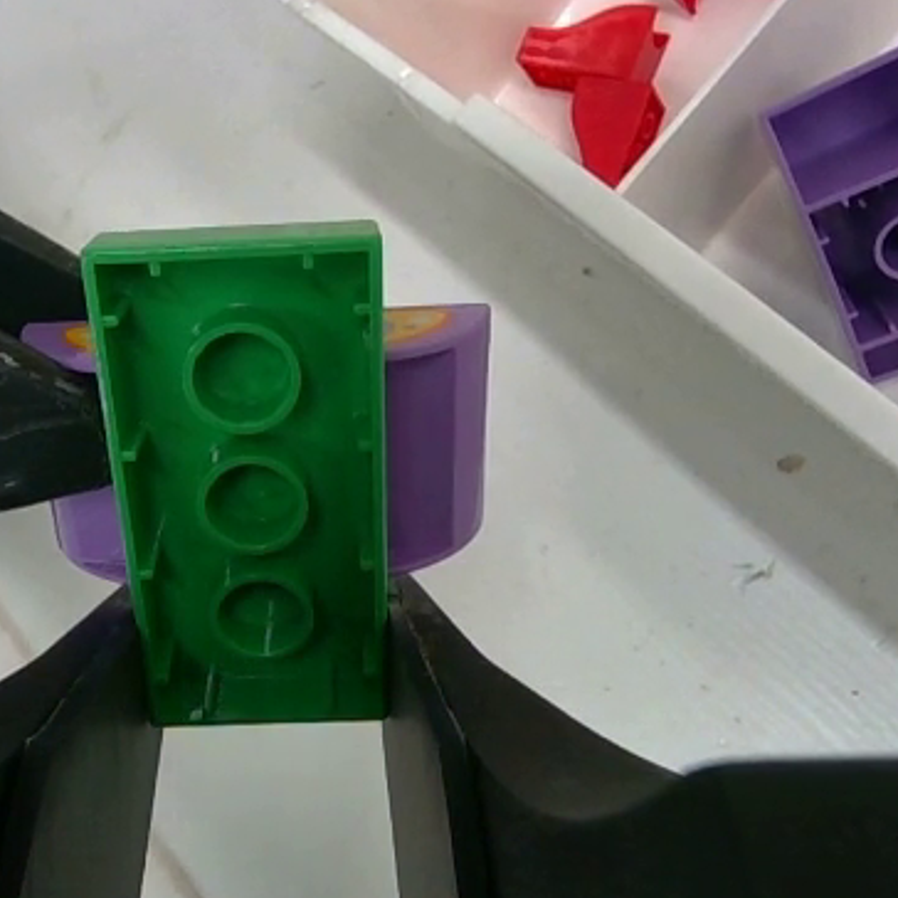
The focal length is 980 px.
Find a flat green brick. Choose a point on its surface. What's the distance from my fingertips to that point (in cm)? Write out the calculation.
Where the fingertips would meet: at (274, 594), depth ≈ 14.9 cm
Flat green brick: at (257, 465), depth ≈ 11.5 cm
Forward = object depth − fingertip depth = 11.5 − 14.9 = -3.4 cm
Right of the fingertips ≈ -0.1 cm
Down from the fingertips ≈ -2.0 cm
Total distance = √(forward² + right² + down²) = √((-3.4)² + (-0.1)² + (-2.0)²) = 3.9 cm
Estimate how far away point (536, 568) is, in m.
0.26
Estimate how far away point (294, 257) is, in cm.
10.9
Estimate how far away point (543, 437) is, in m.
0.26
